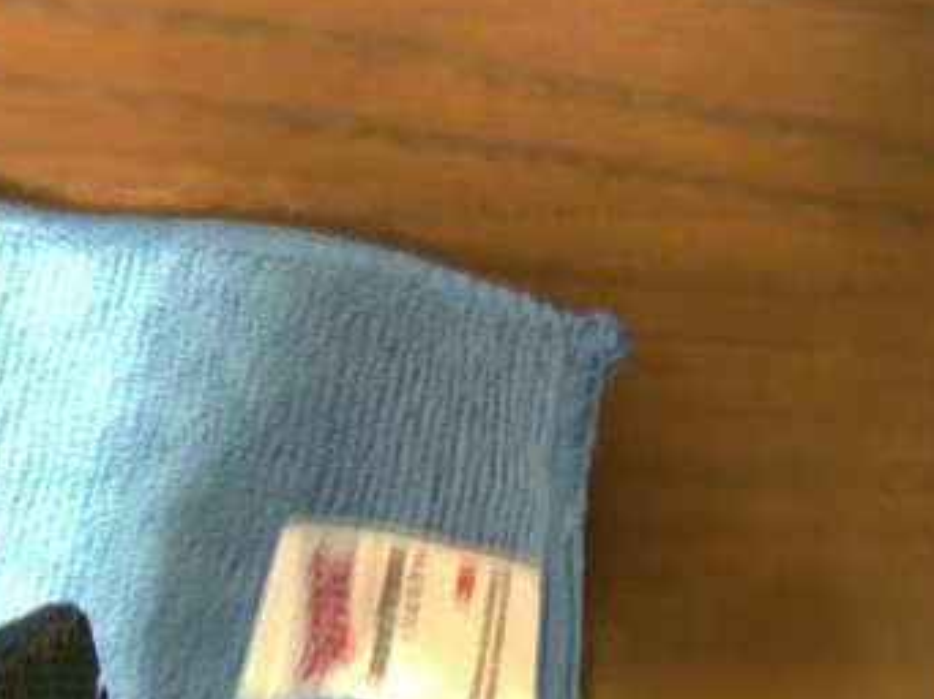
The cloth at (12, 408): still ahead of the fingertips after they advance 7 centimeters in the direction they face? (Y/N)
N
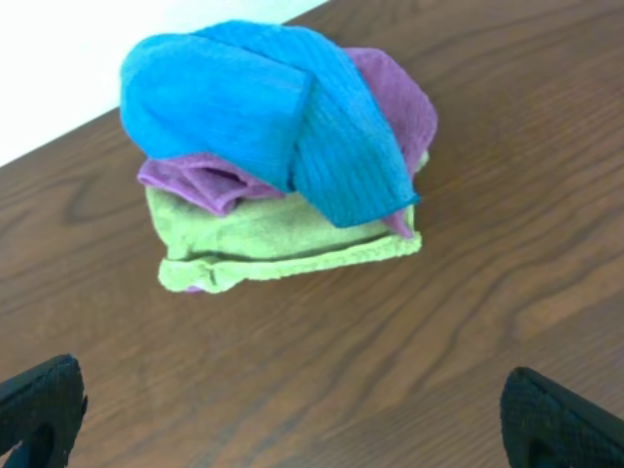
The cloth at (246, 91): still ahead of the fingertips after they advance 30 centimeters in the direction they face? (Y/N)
N
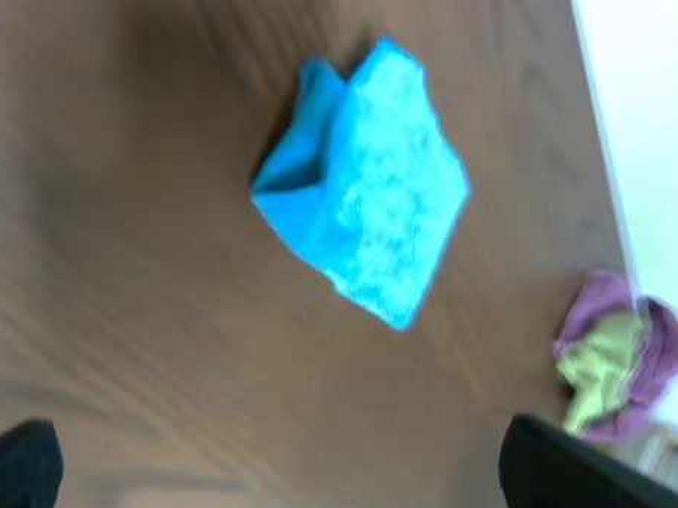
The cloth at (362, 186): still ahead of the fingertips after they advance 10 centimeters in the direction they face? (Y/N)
Y
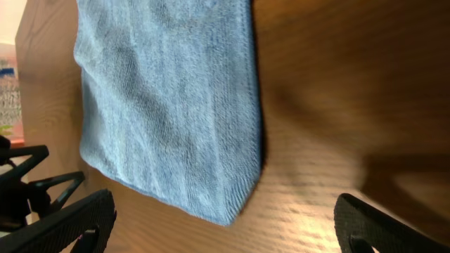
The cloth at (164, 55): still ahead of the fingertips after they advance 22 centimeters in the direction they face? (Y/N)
N
